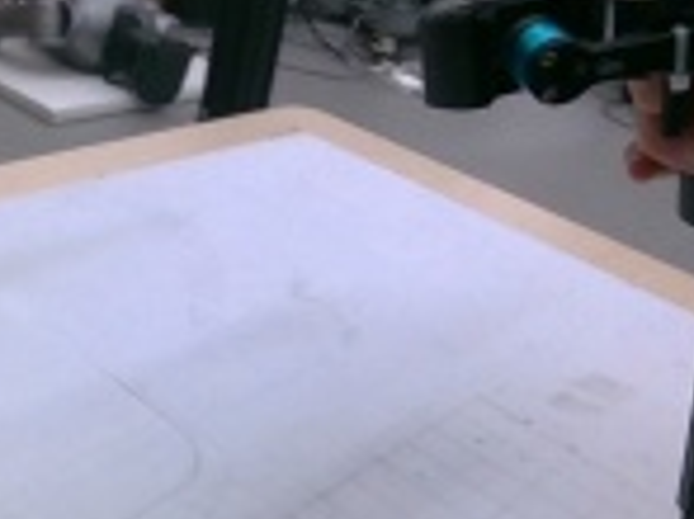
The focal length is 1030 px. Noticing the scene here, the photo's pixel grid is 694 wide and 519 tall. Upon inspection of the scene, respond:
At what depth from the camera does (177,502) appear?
36.4 centimetres

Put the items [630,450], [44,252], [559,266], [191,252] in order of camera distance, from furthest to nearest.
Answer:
[559,266] → [191,252] → [44,252] → [630,450]

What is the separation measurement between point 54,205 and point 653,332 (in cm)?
33.5

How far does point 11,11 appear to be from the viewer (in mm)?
2637

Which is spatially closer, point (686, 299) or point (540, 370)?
point (540, 370)

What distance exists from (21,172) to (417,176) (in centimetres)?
28.0

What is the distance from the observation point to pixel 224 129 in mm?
737

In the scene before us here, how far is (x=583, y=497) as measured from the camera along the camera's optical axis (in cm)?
42.9

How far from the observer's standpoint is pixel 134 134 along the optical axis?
237.8 centimetres

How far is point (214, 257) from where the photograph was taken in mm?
541

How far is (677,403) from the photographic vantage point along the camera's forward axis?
1.708 ft

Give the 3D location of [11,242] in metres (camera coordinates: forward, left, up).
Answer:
(0.503, 0.171, 0.009)

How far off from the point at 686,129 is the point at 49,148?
2.081 meters

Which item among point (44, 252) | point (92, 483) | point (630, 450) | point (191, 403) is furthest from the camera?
point (44, 252)

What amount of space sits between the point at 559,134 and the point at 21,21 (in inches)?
62.40

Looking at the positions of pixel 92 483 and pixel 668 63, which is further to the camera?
pixel 92 483

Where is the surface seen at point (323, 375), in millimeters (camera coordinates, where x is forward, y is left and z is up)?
(465, 12, -52)

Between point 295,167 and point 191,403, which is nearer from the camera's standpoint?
point 191,403

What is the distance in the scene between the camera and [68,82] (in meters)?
2.527

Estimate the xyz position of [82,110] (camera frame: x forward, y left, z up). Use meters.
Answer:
(2.402, 0.635, 0.356)

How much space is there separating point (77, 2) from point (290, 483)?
2417 mm

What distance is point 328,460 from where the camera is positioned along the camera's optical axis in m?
0.409

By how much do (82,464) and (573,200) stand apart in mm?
2408
